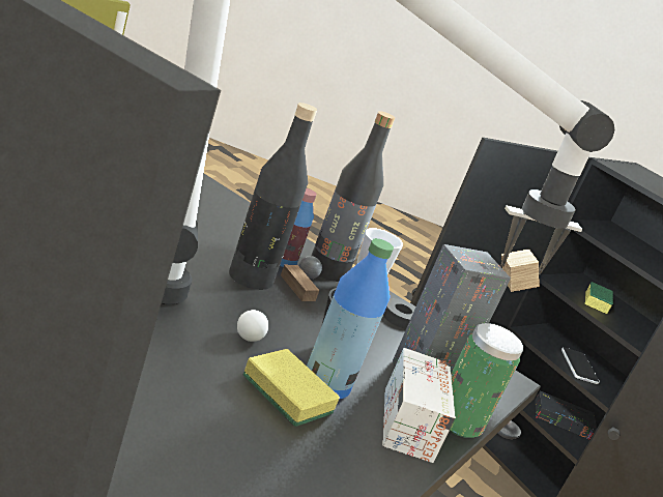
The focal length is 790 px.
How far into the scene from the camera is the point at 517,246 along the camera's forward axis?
2175 mm

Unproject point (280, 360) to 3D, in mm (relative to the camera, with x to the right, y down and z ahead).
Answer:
(-68, 150, 1050)

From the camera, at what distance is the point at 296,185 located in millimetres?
1194

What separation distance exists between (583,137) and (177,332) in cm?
63.2

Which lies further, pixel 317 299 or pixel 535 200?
pixel 317 299

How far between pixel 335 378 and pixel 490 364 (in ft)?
0.674

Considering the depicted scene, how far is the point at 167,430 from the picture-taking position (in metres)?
0.901

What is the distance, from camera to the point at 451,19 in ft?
3.334

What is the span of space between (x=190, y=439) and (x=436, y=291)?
411 millimetres

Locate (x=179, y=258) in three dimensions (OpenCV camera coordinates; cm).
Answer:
(-21.3, 1.4, 110.5)

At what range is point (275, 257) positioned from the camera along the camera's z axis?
1.246 metres

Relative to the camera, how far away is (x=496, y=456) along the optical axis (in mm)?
2388

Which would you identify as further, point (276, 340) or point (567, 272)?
point (567, 272)

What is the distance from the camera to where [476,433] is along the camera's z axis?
108.0 centimetres

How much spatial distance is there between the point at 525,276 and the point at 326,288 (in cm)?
33.5

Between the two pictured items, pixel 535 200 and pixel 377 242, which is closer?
pixel 377 242

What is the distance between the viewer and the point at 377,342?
4.072 ft
